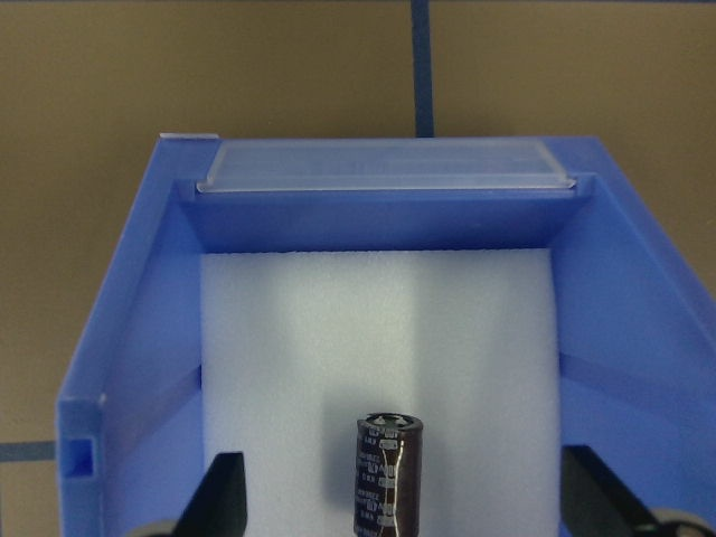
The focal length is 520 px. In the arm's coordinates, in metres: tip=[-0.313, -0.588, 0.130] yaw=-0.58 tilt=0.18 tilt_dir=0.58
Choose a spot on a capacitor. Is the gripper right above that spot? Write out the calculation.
Capacitor: at (388, 450)
Spot straight below the gripper: (371, 401)
Gap right in the image: about 0.004 m
Gap up in the image: about -0.015 m
Image right, in the arm's axes = (cos(yaw), sin(yaw)) = (cos(-0.58), sin(-0.58)) = (0.836, -0.548)
Image up, in the arm's axes = (-sin(yaw), cos(yaw)) = (0.548, 0.836)
Move = gap right * image right + gap up * image up = 0.004 * (0.836, -0.548) + (-0.015) * (0.548, 0.836) = (-0.005, -0.015) m
Goal = tip + move = (-0.313, -0.588) + (-0.005, -0.015) = (-0.318, -0.603) m
Length of the move = sqrt((-0.005)^2 + (-0.015)^2) = 0.016 m
Lined up (within 0.02 m)? 0.016 < 0.02, so yes
